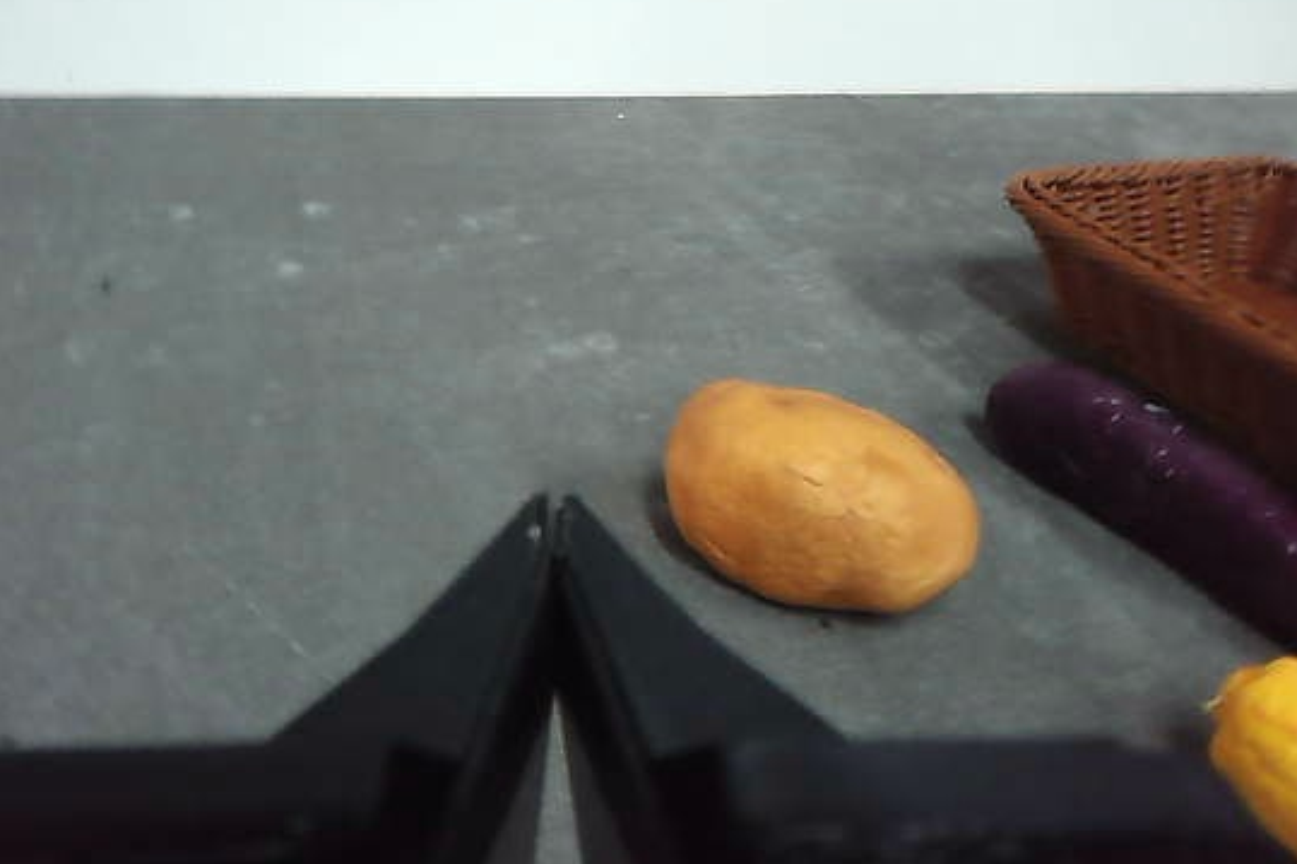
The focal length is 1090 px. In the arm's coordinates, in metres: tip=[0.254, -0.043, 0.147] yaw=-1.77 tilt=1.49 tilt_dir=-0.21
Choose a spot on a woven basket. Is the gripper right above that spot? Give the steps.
Woven basket: pixel (1194, 316)
Where the gripper would land: below the image
Offset right in the image ≈ 0.255 m
Offset up in the image ≈ 0.269 m
Image right, in the arm's axes = (cos(yaw), sin(yaw)) = (cos(-1.77), sin(-1.77)) = (-0.198, -0.980)
Image up, in the arm's axes = (-sin(yaw), cos(yaw)) = (0.980, -0.198)
Move = offset right · image right + offset up · image up = 0.255 · (-0.198, -0.980) + 0.269 · (0.980, -0.198) = (0.213, -0.303) m
Goal = tip + move = (0.254, -0.043) + (0.213, -0.303) = (0.467, -0.346) m
Distance to move = √(0.213² + (-0.303)²) = 0.370 m
Lined up (within 0.02 m)? 0.370 ≥ 0.02, so no
